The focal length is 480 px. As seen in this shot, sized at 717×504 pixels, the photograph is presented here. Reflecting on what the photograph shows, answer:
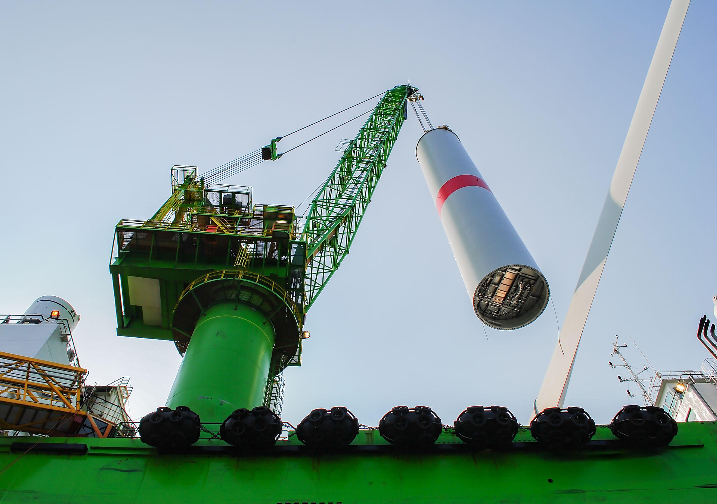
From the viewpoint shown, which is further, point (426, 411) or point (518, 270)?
point (518, 270)

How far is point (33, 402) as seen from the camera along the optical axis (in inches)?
502

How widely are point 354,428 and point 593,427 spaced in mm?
5910

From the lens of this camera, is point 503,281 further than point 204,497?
Yes

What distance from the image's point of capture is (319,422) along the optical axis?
11.7 metres

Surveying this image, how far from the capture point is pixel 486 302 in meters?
17.5

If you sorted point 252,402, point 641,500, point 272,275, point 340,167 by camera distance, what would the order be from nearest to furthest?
point 641,500, point 252,402, point 272,275, point 340,167

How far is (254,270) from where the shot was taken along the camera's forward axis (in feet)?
68.5

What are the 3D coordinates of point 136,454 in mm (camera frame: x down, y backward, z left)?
(4947, -11617, 5436)

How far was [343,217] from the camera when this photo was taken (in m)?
29.3

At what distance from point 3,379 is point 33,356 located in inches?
620

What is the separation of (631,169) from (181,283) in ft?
61.2

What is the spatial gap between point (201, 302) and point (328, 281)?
28.1ft

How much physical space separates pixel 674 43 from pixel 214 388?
18.4 m

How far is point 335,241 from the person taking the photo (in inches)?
1118

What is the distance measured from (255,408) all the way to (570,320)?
436 inches

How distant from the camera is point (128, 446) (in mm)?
11766

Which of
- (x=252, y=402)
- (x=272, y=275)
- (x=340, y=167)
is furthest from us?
(x=340, y=167)

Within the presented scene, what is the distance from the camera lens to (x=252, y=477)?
11.1 metres

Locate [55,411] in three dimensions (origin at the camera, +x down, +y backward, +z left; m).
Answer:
(4.46, -13.31, 8.49)

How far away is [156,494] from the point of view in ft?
35.0

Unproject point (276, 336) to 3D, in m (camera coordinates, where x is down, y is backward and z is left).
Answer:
(3.65, -20.50, 3.55)
